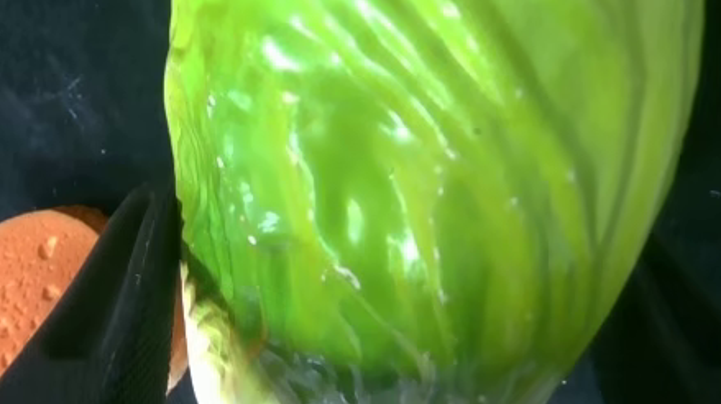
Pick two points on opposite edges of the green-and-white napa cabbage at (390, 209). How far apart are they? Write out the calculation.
Real size ~ 7.7 cm
Edges: (181, 209), (659, 209)
Size in the image = 659 - 181 = 478 px
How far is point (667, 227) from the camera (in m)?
0.130
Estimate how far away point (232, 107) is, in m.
0.078
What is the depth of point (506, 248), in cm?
7.0
